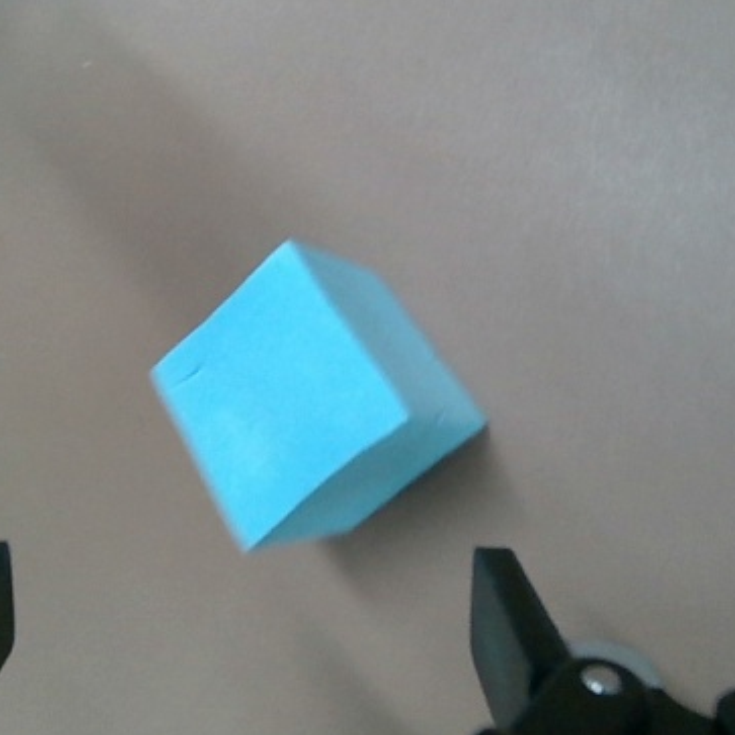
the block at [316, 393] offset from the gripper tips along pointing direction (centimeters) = 5
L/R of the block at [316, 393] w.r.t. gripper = right
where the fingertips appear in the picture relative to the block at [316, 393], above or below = below
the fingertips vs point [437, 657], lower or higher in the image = higher
